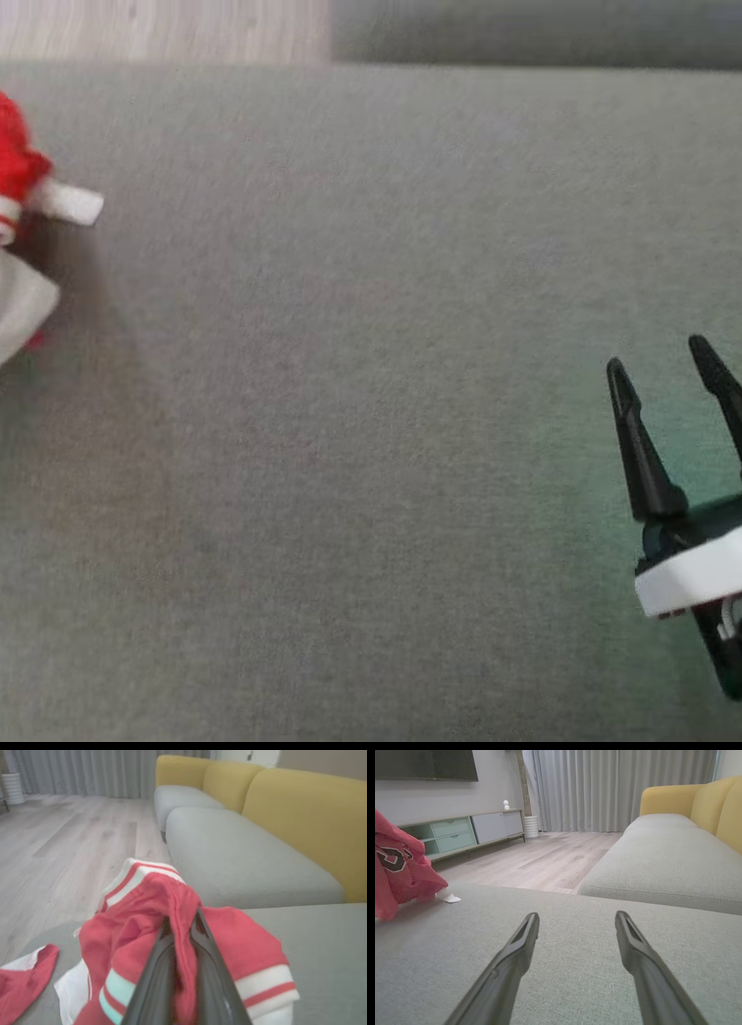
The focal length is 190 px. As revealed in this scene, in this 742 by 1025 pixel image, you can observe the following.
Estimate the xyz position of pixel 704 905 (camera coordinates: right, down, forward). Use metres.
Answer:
(0.356, 0.044, 0.425)

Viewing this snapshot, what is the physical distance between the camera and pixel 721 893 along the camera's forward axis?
1.376 feet

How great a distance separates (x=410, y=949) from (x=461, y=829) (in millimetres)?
2181

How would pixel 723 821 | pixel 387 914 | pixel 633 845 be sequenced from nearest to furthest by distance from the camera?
pixel 387 914, pixel 633 845, pixel 723 821

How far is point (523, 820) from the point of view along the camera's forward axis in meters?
3.112

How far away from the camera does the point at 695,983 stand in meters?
0.172

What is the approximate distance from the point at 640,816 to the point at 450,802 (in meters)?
2.231

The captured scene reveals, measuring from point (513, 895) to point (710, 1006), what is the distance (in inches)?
15.25

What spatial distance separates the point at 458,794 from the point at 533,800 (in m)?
1.563

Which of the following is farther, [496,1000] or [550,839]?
[550,839]

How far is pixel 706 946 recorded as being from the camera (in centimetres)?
21.9

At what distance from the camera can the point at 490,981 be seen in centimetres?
6.5

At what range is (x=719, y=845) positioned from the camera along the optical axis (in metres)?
0.738

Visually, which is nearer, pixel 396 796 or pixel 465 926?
pixel 465 926

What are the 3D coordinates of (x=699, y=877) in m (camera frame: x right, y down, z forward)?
(0.382, -0.029, 0.478)

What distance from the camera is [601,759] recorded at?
3153mm

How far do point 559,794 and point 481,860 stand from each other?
85.07 inches

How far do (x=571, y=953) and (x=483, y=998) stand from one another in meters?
0.184

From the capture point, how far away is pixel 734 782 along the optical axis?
1.085 metres

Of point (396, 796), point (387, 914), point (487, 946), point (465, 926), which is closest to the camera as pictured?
point (487, 946)

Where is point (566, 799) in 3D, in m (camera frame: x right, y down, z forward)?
(0.147, -1.634, 3.647)

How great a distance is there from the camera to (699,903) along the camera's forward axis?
0.430m

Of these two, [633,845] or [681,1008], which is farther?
[633,845]
